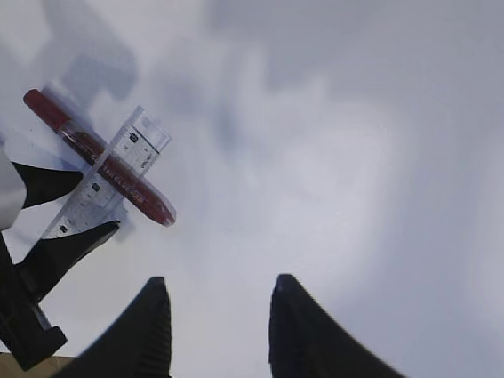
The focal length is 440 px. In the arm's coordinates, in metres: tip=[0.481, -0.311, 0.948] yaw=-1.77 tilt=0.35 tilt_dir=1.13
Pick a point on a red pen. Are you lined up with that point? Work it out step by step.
Red pen: at (133, 187)
Where the gripper would land: (299, 157)
Offset right in the picture ≈ -0.106 m
Offset up in the picture ≈ -0.026 m
Picture right, in the arm's axes = (cos(yaw), sin(yaw)) = (cos(-1.77), sin(-1.77)) = (-0.198, -0.980)
Picture up, in the arm's axes = (-sin(yaw), cos(yaw)) = (0.980, -0.198)
Move = offset right × picture right + offset up × picture up = -0.106 × (-0.198, -0.980) + (-0.026) × (0.980, -0.198) = (-0.004, 0.109) m
Goal = tip + move = (0.481, -0.311) + (-0.004, 0.109) = (0.477, -0.202) m
Length of the move = √((-0.004)² + 0.109²) = 0.109 m
Lined up (within 0.02 m)? 0.109 ≥ 0.02, so no
